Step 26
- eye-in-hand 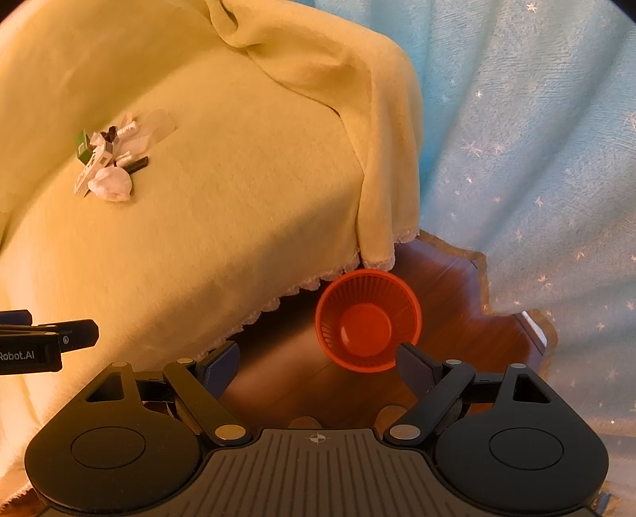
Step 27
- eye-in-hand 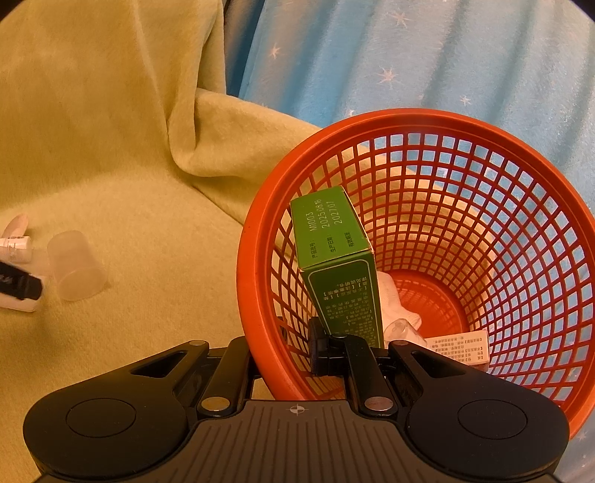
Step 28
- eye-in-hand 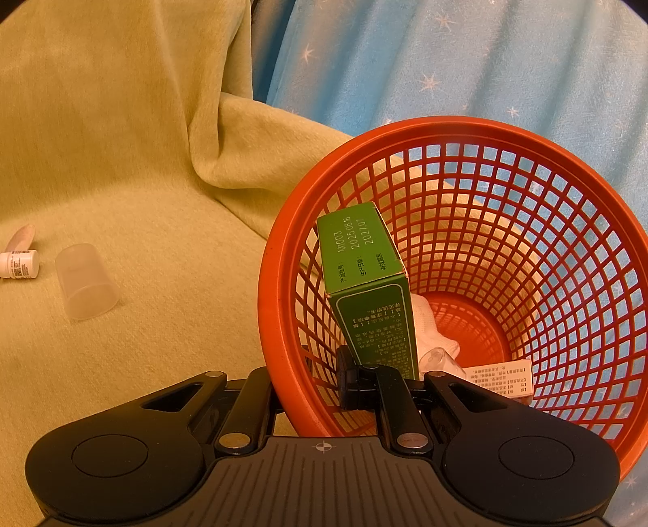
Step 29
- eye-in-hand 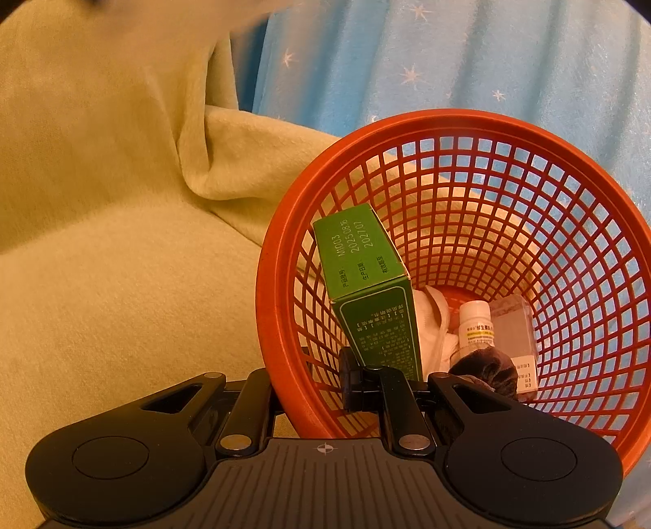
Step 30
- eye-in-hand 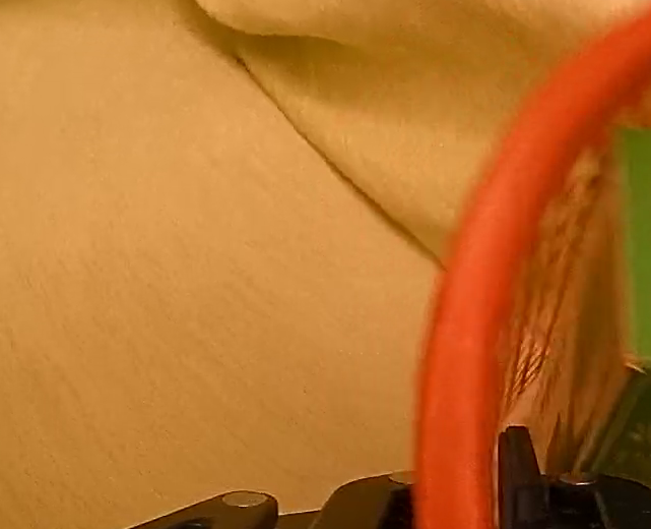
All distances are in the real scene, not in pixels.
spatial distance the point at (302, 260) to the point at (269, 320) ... 44 millimeters
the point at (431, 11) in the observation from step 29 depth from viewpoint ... 288 millimeters
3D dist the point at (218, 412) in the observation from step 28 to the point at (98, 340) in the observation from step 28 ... 232 millimeters
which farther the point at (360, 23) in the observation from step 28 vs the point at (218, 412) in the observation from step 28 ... the point at (360, 23) in the observation from step 28
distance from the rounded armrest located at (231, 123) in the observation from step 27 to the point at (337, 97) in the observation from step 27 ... 182 millimeters
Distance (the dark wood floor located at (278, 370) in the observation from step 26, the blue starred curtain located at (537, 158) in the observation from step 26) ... 637 millimeters
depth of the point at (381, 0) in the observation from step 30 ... 336 millimeters
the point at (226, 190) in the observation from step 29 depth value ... 322 millimeters
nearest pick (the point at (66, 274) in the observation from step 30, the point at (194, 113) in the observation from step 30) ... the point at (66, 274) in the observation from step 30
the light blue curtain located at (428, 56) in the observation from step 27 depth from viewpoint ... 317 millimeters
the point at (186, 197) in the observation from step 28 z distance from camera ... 404 millimeters
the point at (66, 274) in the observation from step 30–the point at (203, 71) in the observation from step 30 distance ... 170 millimeters
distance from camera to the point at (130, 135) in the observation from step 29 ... 328 millimeters
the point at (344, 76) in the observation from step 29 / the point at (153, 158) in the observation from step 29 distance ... 284 millimeters
